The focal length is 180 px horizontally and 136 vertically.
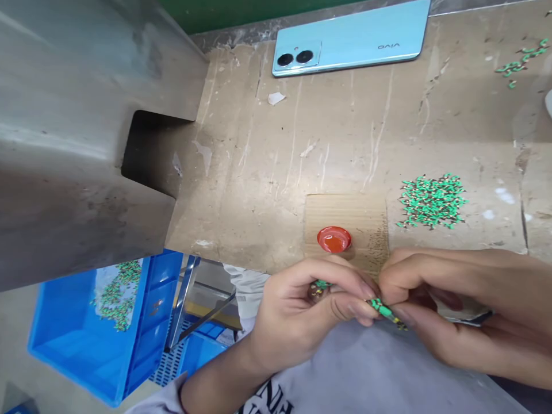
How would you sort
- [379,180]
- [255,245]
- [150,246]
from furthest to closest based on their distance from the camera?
[150,246] → [255,245] → [379,180]

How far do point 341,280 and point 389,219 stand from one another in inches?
4.83

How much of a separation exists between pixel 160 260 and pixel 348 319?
1.823ft

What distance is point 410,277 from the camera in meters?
0.090

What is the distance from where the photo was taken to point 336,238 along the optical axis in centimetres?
17.3

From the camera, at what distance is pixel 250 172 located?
0.249 metres

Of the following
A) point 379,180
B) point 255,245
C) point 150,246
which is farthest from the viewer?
point 150,246

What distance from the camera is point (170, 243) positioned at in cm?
30.1

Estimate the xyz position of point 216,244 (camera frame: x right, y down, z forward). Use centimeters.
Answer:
(-8.5, 7.3, 26.7)

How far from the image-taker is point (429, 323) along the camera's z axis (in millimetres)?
86

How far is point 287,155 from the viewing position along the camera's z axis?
23.1cm

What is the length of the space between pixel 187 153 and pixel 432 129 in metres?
0.318

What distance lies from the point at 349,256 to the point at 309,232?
5.6 cm

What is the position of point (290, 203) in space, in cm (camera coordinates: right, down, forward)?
(2.0, -0.6, 22.9)

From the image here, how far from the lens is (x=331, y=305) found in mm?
122

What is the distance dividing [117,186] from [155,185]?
0.097 m

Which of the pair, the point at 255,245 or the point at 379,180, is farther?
the point at 255,245

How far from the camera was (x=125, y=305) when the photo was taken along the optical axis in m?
0.713

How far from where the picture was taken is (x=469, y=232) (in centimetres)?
16.4

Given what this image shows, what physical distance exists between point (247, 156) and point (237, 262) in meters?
0.195

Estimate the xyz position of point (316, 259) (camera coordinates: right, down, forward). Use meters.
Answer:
(0.029, 0.048, 0.124)

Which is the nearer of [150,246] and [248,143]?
[248,143]
